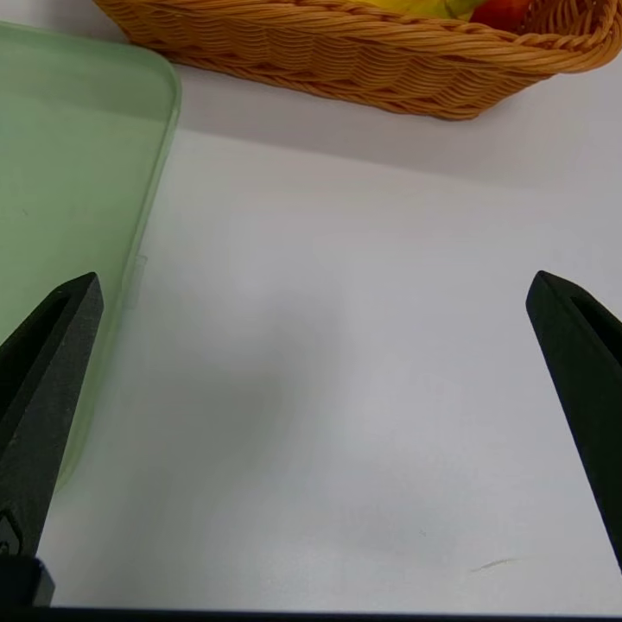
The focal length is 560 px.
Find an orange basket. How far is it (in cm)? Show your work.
Pixel: (334, 48)
Opposite edges: (169, 59), (612, 59)
Size in pixels = 612 − 169 = 443 px
True size ≈ 23.3 cm
Distance from the camera = focal length × true size ÷ size in pixels = 560 × 23.3 ÷ 443 = 29.5 cm
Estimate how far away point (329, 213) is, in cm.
31.3
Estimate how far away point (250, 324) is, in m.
0.29
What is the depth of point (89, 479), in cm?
25.9
